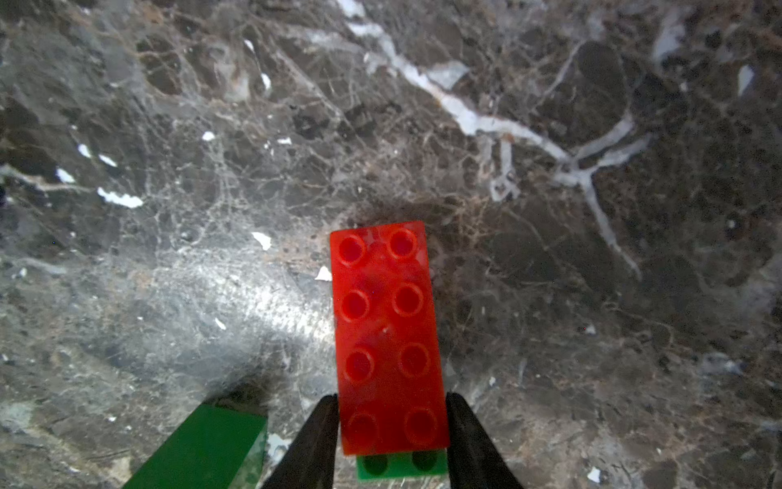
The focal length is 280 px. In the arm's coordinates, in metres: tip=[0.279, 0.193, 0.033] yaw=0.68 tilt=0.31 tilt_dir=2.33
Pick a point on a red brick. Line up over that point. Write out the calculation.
Red brick: at (387, 335)
Where the gripper would land: (389, 408)
Gap right in the picture ≈ -0.001 m
Gap up in the picture ≈ 0.028 m
Picture right, in the arm's axes = (cos(yaw), sin(yaw)) = (cos(0.68), sin(0.68)) = (0.778, 0.629)
Picture up, in the arm's axes = (-sin(yaw), cos(yaw)) = (-0.629, 0.778)
Move = gap right · picture right + gap up · picture up = -0.001 · (0.778, 0.629) + 0.028 · (-0.629, 0.778) = (-0.018, 0.021) m
Target = tip + move = (0.279, 0.193) + (-0.018, 0.021) = (0.261, 0.214) m
Distance to move = √((-0.018)² + 0.021²) = 0.028 m
Lined up to begin with (within 0.02 m)? 0.028 ≥ 0.02, so no
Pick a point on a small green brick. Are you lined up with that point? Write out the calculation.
Small green brick: at (402, 463)
Where the gripper would land: (389, 408)
Gap right in the picture ≈ 0.004 m
Gap up in the picture ≈ -0.011 m
Picture right, in the arm's axes = (cos(yaw), sin(yaw)) = (cos(0.68), sin(0.68)) = (0.778, 0.629)
Picture up, in the arm's axes = (-sin(yaw), cos(yaw)) = (-0.629, 0.778)
Move = gap right · picture right + gap up · picture up = 0.004 · (0.778, 0.629) + (-0.011) · (-0.629, 0.778) = (0.010, -0.006) m
Target = tip + move = (0.279, 0.193) + (0.010, -0.006) = (0.289, 0.187) m
Distance to move = √(0.010² + (-0.006)²) = 0.012 m
Lined up (within 0.02 m)? 0.012 < 0.02, so yes
